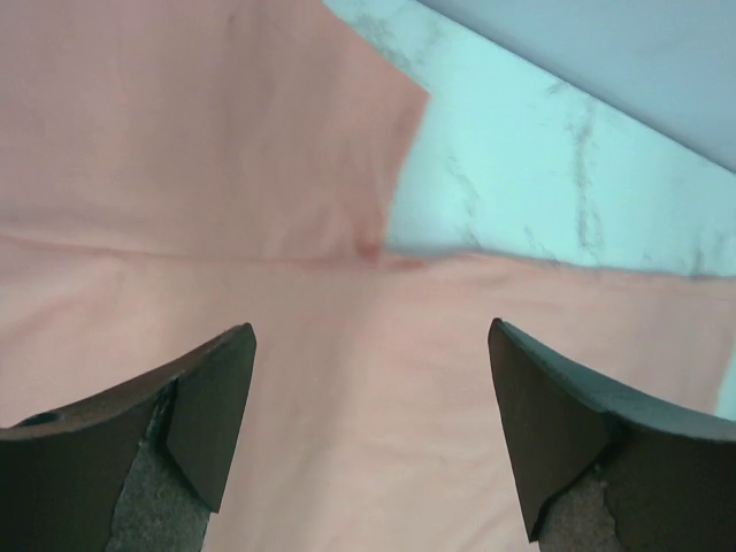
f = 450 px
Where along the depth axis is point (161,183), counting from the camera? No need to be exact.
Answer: 20cm
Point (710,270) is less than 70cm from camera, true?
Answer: Yes
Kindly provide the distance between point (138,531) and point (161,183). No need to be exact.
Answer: 16cm
